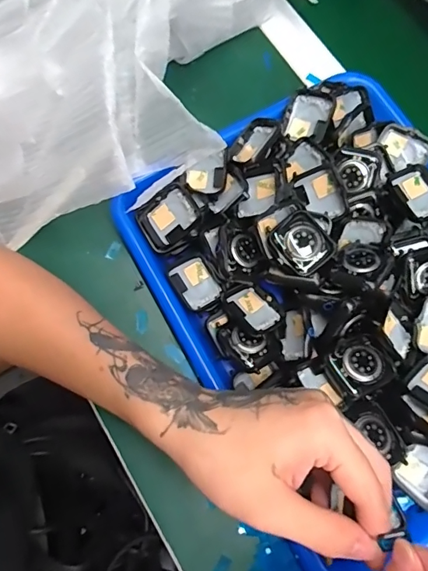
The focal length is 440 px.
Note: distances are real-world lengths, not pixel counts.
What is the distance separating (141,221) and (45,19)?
0.494ft

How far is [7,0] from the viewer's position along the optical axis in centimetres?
29.5

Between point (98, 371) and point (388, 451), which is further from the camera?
point (388, 451)

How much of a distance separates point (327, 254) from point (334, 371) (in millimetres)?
81

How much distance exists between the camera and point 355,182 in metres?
0.340

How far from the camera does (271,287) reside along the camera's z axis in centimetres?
33.5

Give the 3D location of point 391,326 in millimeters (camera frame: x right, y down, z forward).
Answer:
(130, 30, 326)

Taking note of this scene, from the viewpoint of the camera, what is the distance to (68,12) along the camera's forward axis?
297 millimetres

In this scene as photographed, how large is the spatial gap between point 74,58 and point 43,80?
0.090 feet

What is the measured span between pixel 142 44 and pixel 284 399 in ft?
0.814

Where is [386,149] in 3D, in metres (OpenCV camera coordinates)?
(0.139, -0.110, 0.358)

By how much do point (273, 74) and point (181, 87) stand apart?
0.085 metres

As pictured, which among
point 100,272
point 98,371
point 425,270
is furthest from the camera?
point 100,272

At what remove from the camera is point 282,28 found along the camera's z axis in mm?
441

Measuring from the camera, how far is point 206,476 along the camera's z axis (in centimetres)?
22.4

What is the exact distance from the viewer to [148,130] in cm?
33.1

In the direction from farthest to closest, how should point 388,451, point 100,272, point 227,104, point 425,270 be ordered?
point 227,104 > point 100,272 > point 425,270 > point 388,451

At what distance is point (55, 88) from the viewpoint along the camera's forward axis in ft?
1.038

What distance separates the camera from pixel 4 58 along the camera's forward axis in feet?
0.989

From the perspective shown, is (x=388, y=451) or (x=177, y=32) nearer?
(x=388, y=451)

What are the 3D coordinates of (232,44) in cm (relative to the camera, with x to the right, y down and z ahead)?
(1.7, -22.4, 40.9)

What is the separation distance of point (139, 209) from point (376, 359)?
203 millimetres

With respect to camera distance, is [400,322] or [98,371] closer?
[98,371]
